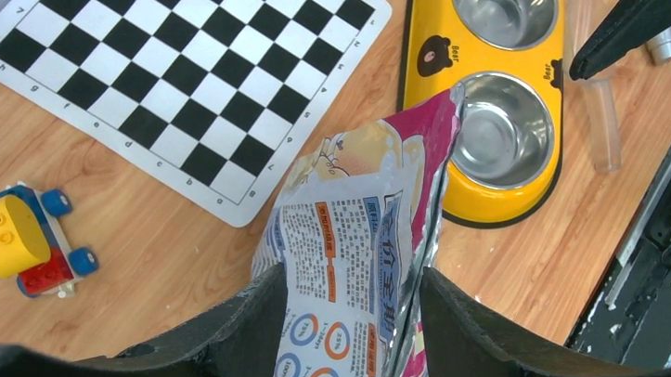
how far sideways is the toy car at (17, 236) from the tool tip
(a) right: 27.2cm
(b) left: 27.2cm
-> (b)
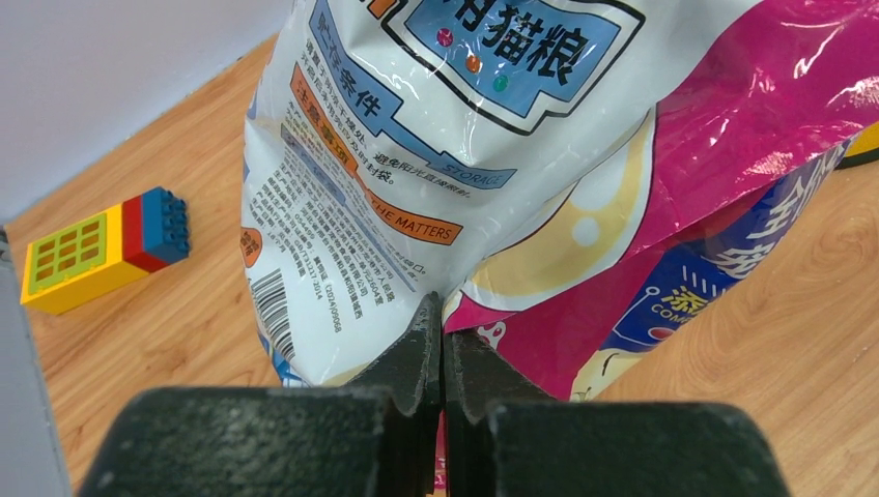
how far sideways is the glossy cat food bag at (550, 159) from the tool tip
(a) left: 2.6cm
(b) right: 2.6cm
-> (b)
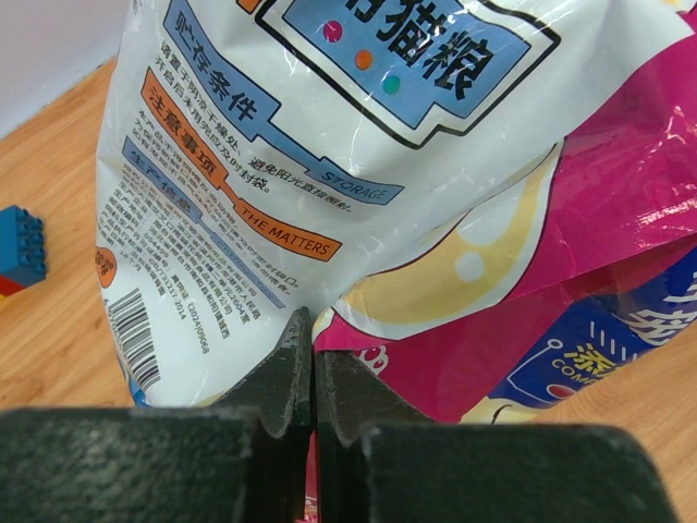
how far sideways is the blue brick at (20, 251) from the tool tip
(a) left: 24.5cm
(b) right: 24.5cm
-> (a)
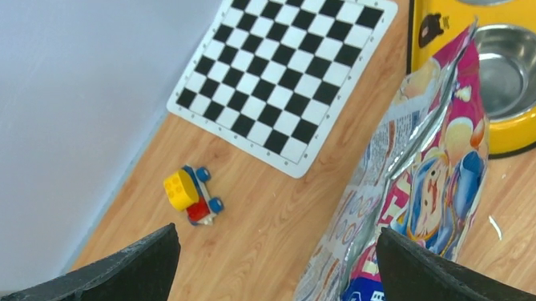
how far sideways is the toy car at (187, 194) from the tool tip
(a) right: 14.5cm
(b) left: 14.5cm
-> (b)
